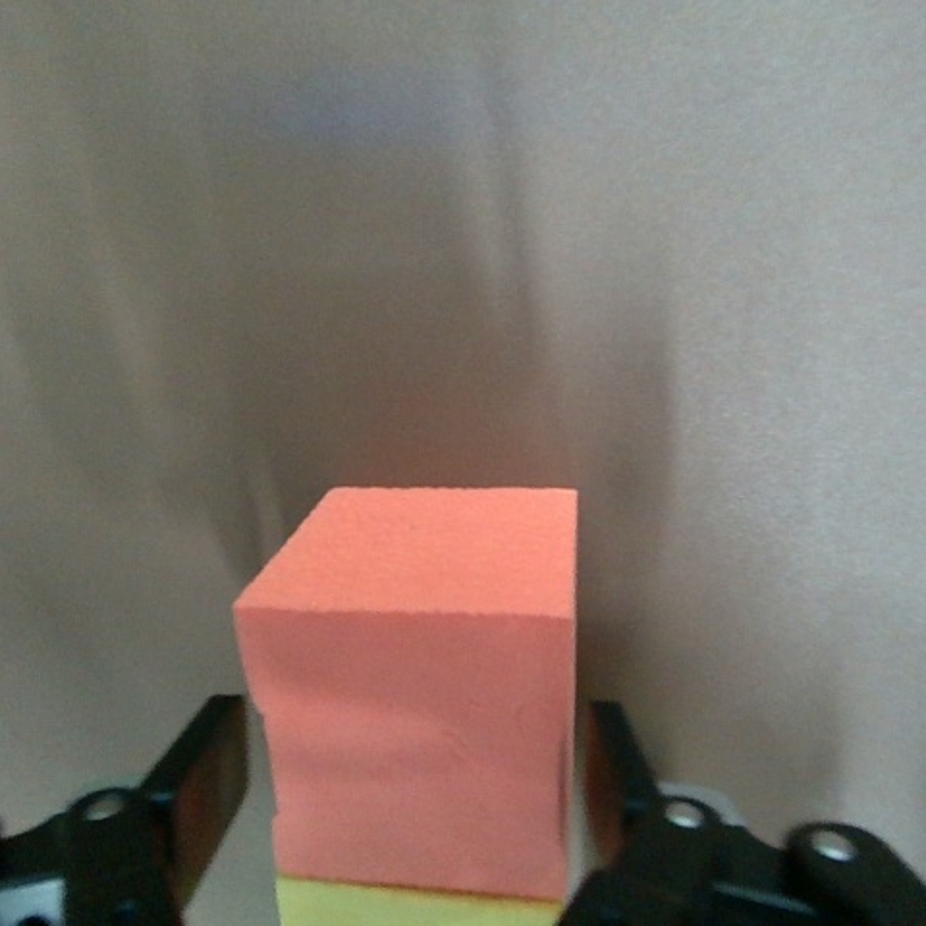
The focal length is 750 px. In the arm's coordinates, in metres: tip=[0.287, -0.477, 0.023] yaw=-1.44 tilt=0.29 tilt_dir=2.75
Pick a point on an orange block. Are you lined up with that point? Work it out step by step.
Orange block: pixel (408, 627)
Spot straight below the gripper: (416, 753)
Offset right in the image ≈ 0.006 m
Offset up in the image ≈ 0.049 m
Image right, in the arm's axes = (cos(yaw), sin(yaw)) = (cos(-1.44), sin(-1.44)) = (0.130, -0.991)
Image up, in the arm's axes = (-sin(yaw), cos(yaw)) = (0.991, 0.130)
Move = offset right * image right + offset up * image up = 0.006 * (0.130, -0.991) + 0.049 * (0.991, 0.130) = (0.049, 0.000) m
Target = tip + move = (0.287, -0.477) + (0.049, 0.000) = (0.336, -0.477) m
Distance to move = sqrt(0.049^2 + 0.000^2) = 0.049 m
Lined up (within 0.02 m)? 0.049 >= 0.02, so no
